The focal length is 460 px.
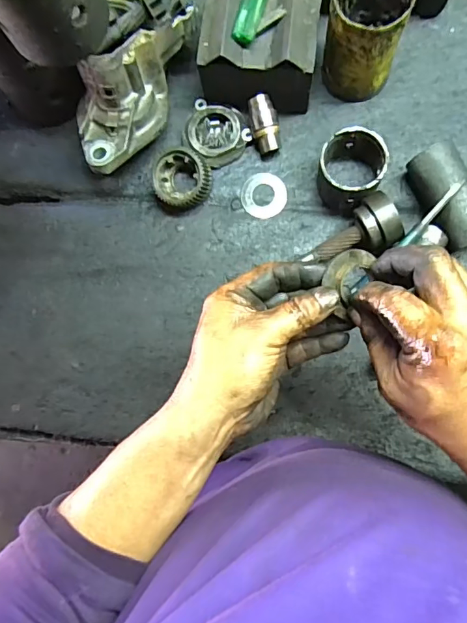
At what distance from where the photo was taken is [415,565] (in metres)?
0.230

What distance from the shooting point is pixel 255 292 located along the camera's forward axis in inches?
13.09

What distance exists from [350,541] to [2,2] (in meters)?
0.434

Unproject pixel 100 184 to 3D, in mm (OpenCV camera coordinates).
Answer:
(-157, -150, 552)

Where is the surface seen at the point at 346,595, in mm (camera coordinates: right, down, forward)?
(54, 134, 211)

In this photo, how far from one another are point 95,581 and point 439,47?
0.631 m

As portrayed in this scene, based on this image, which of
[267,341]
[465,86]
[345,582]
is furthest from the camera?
[465,86]

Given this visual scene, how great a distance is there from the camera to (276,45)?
470mm

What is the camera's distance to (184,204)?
521 mm

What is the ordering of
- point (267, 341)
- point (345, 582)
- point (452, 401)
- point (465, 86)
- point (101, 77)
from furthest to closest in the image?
point (465, 86), point (101, 77), point (267, 341), point (452, 401), point (345, 582)

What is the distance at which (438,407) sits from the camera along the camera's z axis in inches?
10.48

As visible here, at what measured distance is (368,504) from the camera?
26.8cm

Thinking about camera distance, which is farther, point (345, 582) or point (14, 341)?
point (14, 341)

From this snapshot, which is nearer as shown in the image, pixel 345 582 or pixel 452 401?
pixel 345 582

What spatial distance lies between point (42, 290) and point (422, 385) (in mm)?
450

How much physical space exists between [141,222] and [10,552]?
1.183ft

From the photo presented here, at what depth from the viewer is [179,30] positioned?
0.491m

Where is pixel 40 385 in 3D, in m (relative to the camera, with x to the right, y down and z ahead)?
(-0.224, 0.087, 0.532)

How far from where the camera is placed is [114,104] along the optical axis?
494mm

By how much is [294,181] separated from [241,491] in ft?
1.175

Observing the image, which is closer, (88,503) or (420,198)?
(88,503)

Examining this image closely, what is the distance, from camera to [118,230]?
21.61 inches

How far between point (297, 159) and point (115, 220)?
225 millimetres
